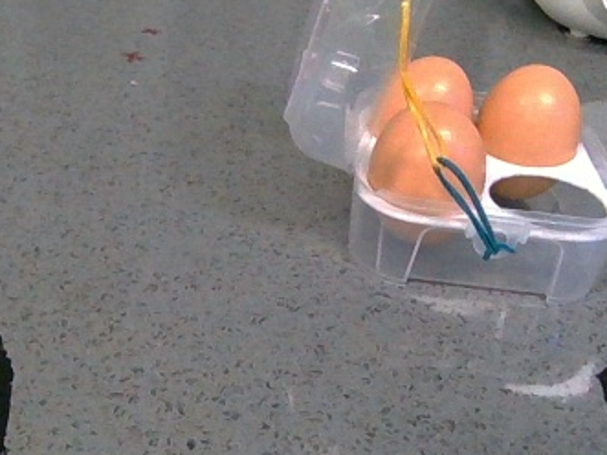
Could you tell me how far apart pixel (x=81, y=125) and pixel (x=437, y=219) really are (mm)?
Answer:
196 mm
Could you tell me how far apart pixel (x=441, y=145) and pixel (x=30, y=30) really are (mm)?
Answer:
324 mm
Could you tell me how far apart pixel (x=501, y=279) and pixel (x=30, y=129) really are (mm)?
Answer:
233 mm
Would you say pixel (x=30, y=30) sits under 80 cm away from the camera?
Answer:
Yes
